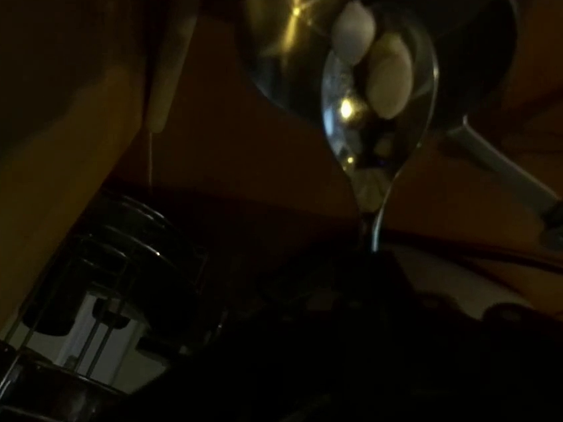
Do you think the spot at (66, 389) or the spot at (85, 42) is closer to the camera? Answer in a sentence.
For the spot at (66, 389) versus the spot at (85, 42), closer to the camera is the spot at (85, 42).
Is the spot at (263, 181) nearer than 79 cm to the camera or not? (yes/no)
yes
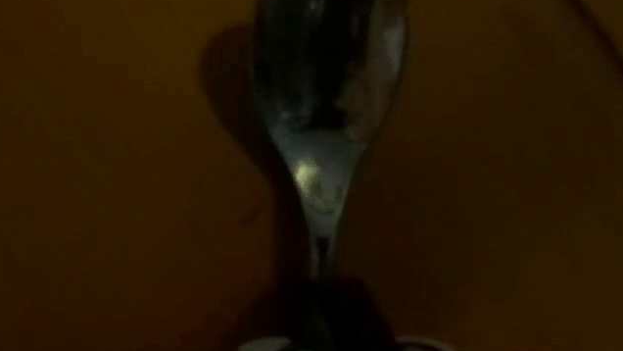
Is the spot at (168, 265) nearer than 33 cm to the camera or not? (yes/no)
yes
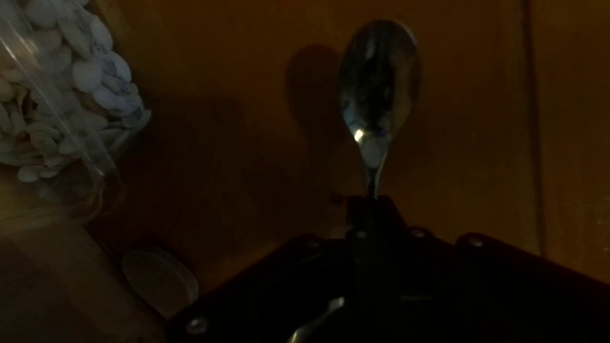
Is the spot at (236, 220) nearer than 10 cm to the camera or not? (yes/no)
no
